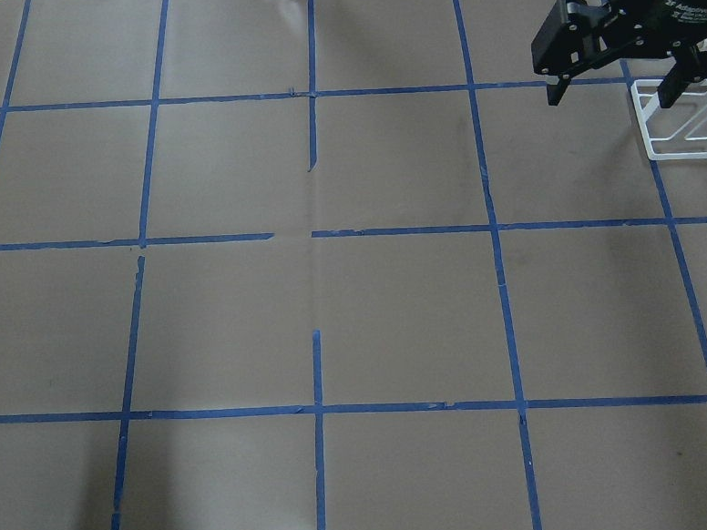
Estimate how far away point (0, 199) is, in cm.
94.0
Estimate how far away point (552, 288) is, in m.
0.832
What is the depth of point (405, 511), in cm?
73.3
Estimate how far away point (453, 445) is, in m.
0.761
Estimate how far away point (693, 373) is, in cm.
77.9
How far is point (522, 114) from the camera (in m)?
0.945
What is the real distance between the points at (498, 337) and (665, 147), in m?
0.385
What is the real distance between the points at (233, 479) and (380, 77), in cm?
62.1
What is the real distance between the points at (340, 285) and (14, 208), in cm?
49.2
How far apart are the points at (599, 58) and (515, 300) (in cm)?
41.8
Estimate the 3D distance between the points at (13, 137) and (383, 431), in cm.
70.3
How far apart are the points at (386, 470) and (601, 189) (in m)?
0.489
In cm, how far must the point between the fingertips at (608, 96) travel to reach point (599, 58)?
7.9
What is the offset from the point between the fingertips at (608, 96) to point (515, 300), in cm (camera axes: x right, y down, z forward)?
1.8, 19.9, 28.8
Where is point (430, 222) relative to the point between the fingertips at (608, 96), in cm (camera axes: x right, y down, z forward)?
-8.1, 9.6, 34.0
